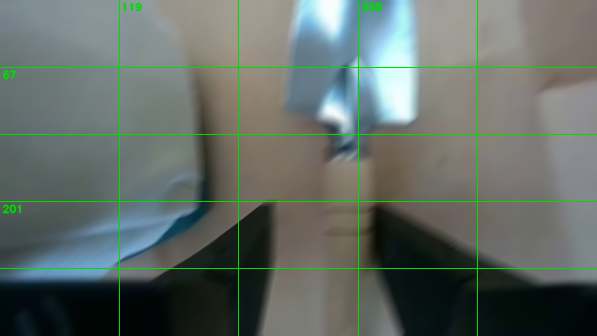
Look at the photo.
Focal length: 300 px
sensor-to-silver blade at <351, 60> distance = 0.10m
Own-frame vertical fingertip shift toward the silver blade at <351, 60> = up
